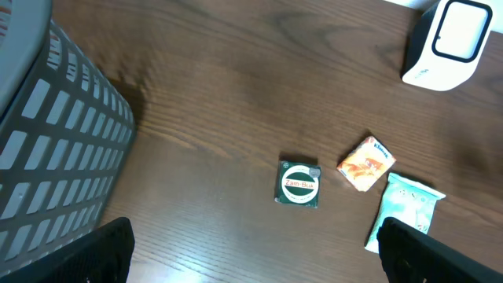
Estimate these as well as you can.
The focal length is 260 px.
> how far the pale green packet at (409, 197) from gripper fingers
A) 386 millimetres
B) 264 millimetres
A
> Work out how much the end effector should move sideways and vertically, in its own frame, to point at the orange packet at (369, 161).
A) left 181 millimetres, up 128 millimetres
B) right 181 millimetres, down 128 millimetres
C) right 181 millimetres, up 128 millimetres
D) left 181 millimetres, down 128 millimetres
B
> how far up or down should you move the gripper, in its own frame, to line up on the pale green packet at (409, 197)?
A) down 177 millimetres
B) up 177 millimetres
A
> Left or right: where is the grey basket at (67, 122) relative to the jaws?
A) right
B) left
B
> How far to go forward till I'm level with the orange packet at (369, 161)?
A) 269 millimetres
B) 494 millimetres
A
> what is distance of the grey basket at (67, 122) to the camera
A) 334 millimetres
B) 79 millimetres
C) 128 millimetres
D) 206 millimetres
D
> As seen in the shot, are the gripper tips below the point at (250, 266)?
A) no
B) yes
A
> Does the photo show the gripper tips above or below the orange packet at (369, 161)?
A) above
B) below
B
